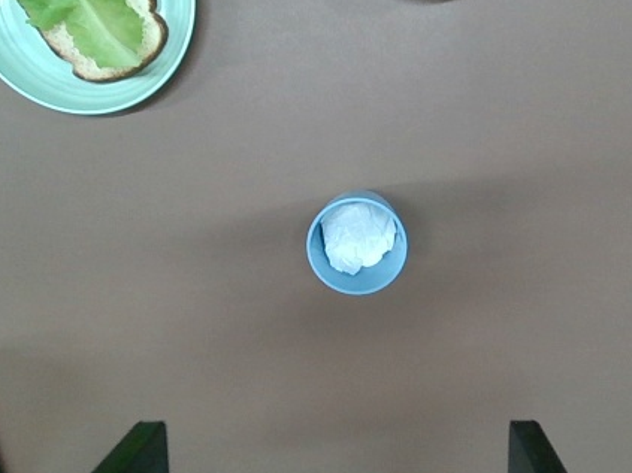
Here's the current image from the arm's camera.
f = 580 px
Prompt: Would you need to subtract from the green plate at [15, 51]'s x-coordinate to reach the centre's x?
A. no
B. yes
Response: A.

Prompt: Looking at a transparency of this image from the side where it reads correctly, is the green plate at [15, 51] to the left or right?
A. left
B. right
Response: A.

